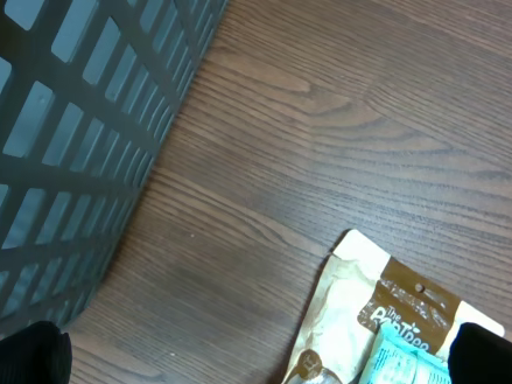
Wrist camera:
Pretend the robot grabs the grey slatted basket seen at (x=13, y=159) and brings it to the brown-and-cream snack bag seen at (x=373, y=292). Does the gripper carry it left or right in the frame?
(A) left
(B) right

(B)

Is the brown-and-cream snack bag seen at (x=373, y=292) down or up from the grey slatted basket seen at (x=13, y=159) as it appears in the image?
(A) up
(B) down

(B)

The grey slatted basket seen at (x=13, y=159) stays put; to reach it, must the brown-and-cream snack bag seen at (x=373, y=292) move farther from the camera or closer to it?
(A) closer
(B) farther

(A)

